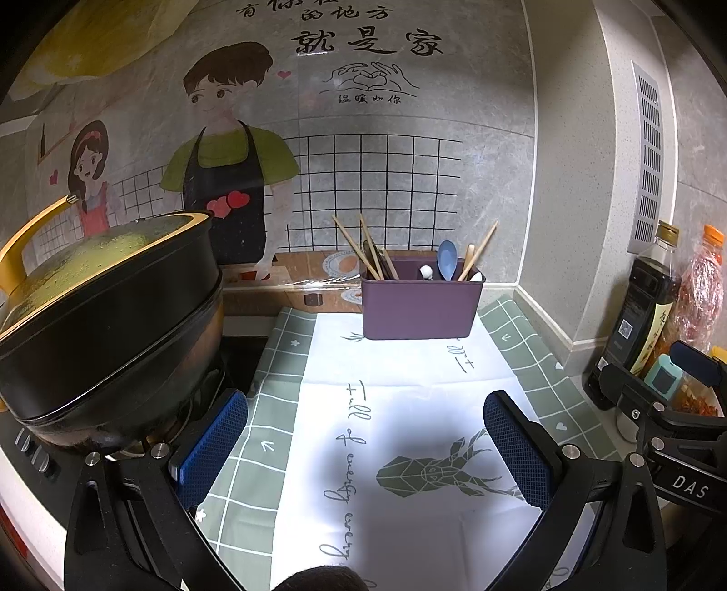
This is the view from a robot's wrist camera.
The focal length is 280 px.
What's the camera's distance to the purple plastic holder near (x=420, y=309), in cm? Roughly is fine. Write numbers in words.

Forty-one centimetres.

Is the blue spoon near (x=446, y=259) nearer than 65 centimetres to the camera or not? Return a boolean.

True

What's farther from the viewpoint: the point at (x=198, y=413) or the point at (x=462, y=166)?

The point at (x=462, y=166).

Depth check: which is nearer the camera, the point at (x=413, y=517) or the point at (x=379, y=403)?

The point at (x=413, y=517).

What's the z-distance of the point at (x=426, y=492) from the camera, in cm? Roughly is fine. Write numbers in words.

Twenty-two centimetres.

Let me know the depth of the point at (x=311, y=443). (Unit: cm) Roughly is fine. Write numbers in words.

Twenty-seven centimetres.

